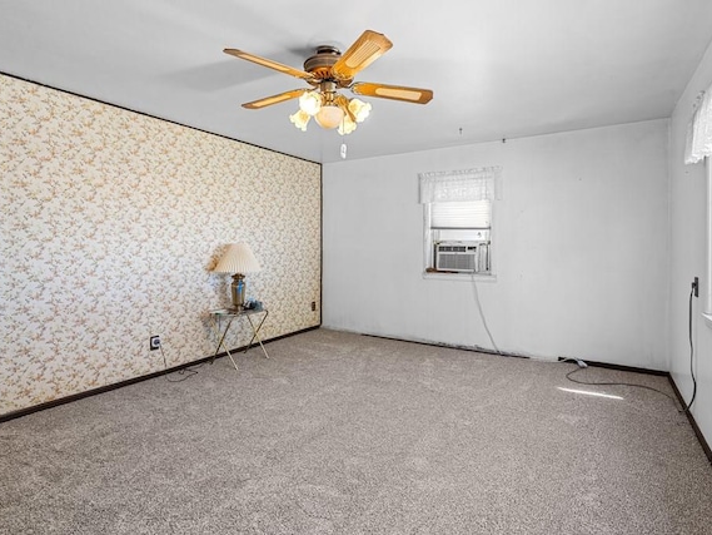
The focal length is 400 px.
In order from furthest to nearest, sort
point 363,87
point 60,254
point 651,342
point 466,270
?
point 466,270
point 651,342
point 60,254
point 363,87

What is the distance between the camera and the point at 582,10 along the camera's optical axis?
1881 mm

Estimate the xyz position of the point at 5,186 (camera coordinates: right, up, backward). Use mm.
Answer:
(-2270, 528, -2642)

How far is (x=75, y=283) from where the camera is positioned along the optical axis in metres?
3.02

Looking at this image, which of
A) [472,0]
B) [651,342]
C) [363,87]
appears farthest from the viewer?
[651,342]

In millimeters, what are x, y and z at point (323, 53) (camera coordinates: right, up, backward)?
(-179, 1189, -2227)

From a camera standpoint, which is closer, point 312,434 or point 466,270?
point 312,434

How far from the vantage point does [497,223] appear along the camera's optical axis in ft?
14.0

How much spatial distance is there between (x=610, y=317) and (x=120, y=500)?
399cm

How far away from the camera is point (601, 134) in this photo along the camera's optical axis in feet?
12.2

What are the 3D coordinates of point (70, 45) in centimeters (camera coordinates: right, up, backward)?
(-160, 125, -229)

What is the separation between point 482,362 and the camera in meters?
3.93

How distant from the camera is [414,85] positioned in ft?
9.10

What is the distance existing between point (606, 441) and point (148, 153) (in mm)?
3975

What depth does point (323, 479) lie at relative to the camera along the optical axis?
1.98 metres

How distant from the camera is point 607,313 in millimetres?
3738

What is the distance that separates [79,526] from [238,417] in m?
1.09

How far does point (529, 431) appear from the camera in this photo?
2.45m

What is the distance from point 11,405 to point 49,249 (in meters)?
1.06

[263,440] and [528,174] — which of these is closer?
[263,440]

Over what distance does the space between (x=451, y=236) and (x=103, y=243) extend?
11.3 feet

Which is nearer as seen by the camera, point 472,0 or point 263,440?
point 472,0

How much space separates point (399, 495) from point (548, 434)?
3.70ft
